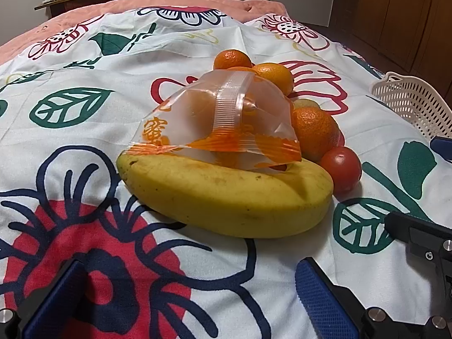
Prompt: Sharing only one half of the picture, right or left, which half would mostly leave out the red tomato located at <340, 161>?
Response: left

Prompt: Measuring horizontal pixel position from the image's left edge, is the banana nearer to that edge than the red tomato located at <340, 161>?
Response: yes

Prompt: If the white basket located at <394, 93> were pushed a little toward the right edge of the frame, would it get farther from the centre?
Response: yes

